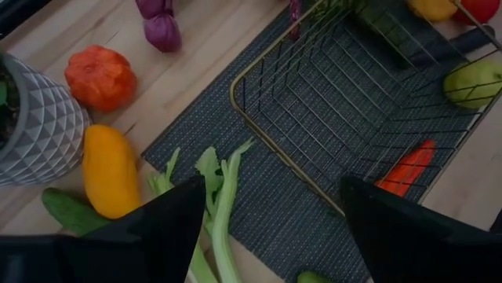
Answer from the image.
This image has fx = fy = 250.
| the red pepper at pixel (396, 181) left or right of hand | Right. |
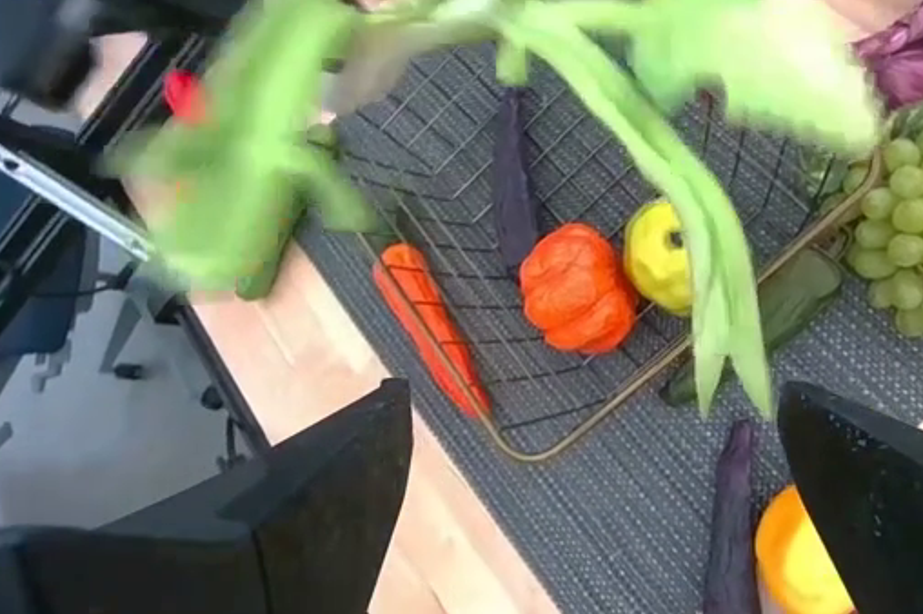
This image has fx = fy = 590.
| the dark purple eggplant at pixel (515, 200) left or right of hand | Left. |
